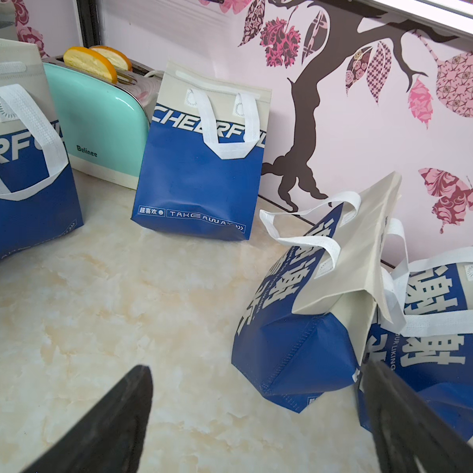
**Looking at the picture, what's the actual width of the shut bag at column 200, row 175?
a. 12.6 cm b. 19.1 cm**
b.

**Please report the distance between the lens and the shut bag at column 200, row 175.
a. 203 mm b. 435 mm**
b.

